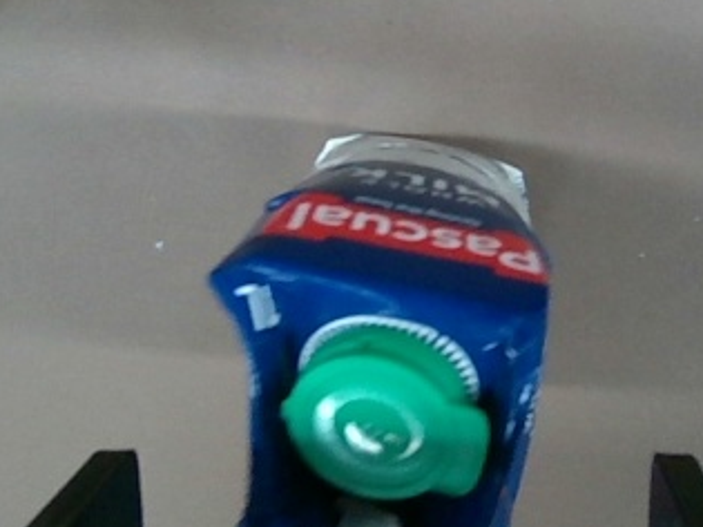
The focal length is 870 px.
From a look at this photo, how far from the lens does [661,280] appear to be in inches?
13.17

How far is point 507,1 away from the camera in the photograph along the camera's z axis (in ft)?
1.013

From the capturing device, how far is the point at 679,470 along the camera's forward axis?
0.140 metres

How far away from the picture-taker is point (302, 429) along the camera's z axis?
15.4 cm

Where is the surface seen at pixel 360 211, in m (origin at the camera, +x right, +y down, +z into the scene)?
(0.002, -0.011, 0.176)

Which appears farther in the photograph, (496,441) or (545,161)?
(545,161)

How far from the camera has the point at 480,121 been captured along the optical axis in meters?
0.323

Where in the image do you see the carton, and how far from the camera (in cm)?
[398,302], 15.2 cm

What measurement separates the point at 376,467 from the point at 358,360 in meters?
0.021

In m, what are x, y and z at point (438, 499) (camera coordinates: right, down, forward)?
(0.016, 0.043, 0.161)

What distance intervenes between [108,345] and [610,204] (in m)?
0.208

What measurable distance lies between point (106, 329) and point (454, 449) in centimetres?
24.1

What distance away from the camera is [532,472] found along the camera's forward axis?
0.365 metres

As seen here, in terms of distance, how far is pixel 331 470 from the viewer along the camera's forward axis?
0.157 meters

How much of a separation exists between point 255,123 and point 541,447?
176 millimetres

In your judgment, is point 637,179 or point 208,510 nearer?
point 637,179

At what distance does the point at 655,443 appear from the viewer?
356mm
